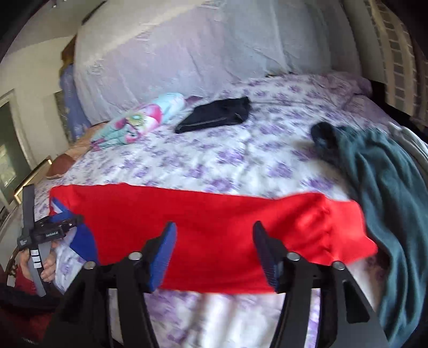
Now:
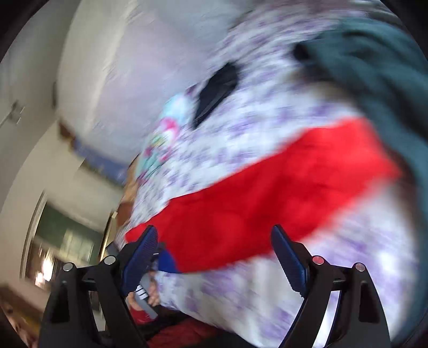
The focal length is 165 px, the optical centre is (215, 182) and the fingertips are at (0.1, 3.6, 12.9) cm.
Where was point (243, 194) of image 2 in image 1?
[216, 217]
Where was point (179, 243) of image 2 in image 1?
[110, 230]
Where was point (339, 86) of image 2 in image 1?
[340, 173]
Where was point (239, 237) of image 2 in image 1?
[200, 258]
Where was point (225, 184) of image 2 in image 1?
[197, 198]
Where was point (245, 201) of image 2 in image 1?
[218, 226]
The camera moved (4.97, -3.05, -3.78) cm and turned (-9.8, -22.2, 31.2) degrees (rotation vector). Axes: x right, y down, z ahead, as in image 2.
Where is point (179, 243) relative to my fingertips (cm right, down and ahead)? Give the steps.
Same point in image 1: (110, 230)
Lens distortion: too large to triangulate
Depth by eye ≈ 30.3 cm
Right of the camera ≈ -6.9 cm
Down from the camera ≈ 11.9 cm
Offset = (right, down, depth) − fingertips = (-6.9, 11.9, 30.3) − (0.1, 3.6, 12.9) = (-7.0, 8.3, 17.4) cm
Between the fingers? no
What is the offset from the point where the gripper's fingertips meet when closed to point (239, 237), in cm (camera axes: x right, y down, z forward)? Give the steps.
Same point in image 1: (200, 258)
Lens distortion: small
With the camera's turn undone = (200, 258) rotated by (9.8, 22.2, -31.2) degrees = (297, 211)
Shift in x = 297 − 239 = 58 px
Pixels from centre = 297 − 215 = 82 px
Depth = (focal length × move right − pixels from centre × move ahead) ÷ shift = (165 × 4.97 − 82 × (-3.78)) ÷ 58 = (820.05 − (-309.96)) ÷ 58 = 1130.01 ÷ 58 = 19.5 cm
Right of the camera ≈ 2.9 cm
Down from the camera ≈ 6.7 cm
Offset = (right, down, depth) − fingertips = (2.9, 6.7, 19.5) − (0.1, 3.6, 12.9) = (2.8, 3.1, 6.6) cm
Between the fingers? no
